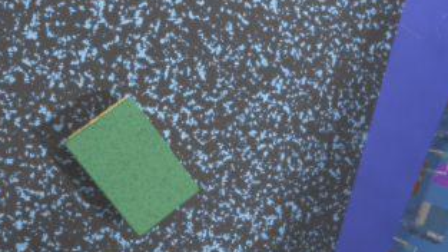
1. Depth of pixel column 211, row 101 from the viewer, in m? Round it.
0.44 m, roughly.
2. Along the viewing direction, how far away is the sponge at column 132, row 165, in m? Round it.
Close to 0.38 m.
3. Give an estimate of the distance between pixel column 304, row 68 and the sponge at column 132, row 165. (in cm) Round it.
Roughly 20 cm in a straight line.
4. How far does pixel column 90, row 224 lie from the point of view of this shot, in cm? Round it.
About 41 cm.
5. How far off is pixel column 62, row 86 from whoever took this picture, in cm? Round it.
Its depth is about 40 cm.
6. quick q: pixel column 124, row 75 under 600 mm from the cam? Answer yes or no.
Yes
